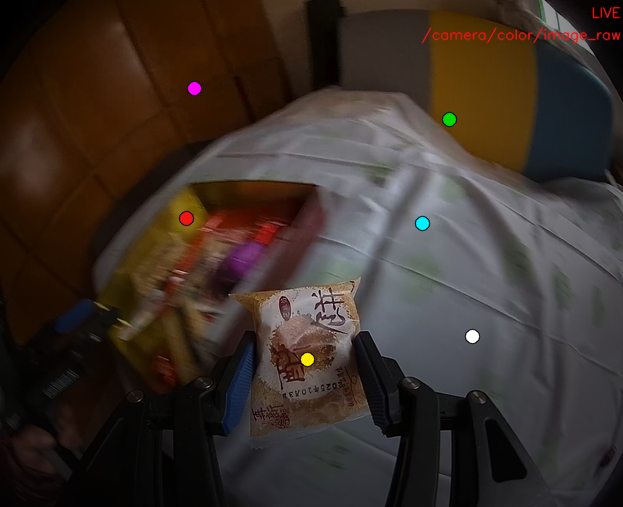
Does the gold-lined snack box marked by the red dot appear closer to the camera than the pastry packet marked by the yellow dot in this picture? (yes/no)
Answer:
No.
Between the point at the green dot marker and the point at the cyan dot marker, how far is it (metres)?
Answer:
0.677 m.
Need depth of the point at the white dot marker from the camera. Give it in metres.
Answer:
0.173 m.
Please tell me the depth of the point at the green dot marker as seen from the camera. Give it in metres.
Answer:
0.590 m.
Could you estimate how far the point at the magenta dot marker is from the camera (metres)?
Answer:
0.712 m.
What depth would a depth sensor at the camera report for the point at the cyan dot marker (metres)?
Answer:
0.251 m.
